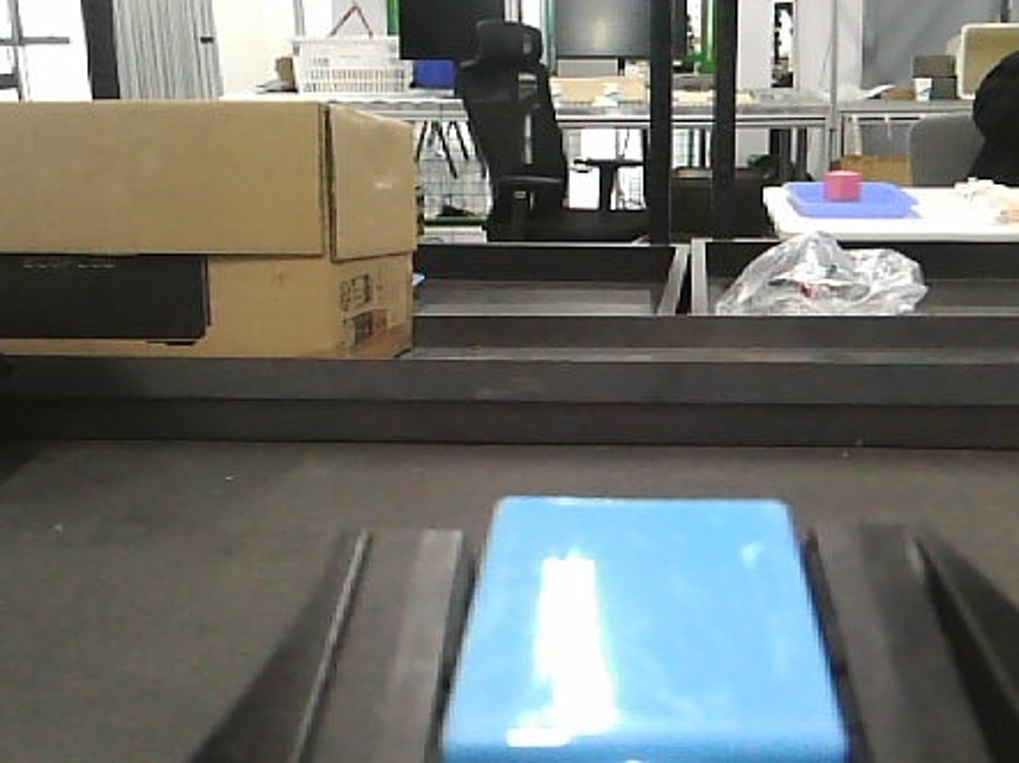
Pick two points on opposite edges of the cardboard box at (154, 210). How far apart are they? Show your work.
Real span: about 21.2 cm
Edge pixels: (154, 102), (154, 353)
Apparent span = 353 - 102 = 251 px
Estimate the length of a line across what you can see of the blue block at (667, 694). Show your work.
Real span: about 2.7 cm
Edge pixels: (453, 694), (833, 694)
Apparent span = 833 - 453 = 380 px
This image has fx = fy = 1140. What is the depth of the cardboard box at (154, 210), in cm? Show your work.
Distance from the camera = focal length * real span / apparent span = 1140 * 21.2 / 251 = 96.3 cm
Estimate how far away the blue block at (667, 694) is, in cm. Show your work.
Distance from the camera = focal length * real span / apparent span = 1140 * 2.7 / 380 = 8.1 cm
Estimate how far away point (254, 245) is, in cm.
95.9
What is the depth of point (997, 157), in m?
2.506
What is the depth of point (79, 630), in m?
0.689
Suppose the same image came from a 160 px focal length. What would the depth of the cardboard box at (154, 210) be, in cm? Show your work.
Distance from the camera = focal length * real span / apparent span = 160 * 21.2 / 251 = 13.5 cm
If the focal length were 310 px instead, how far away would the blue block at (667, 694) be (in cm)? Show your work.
Distance from the camera = focal length * real span / apparent span = 310 * 2.7 / 380 = 2.2 cm
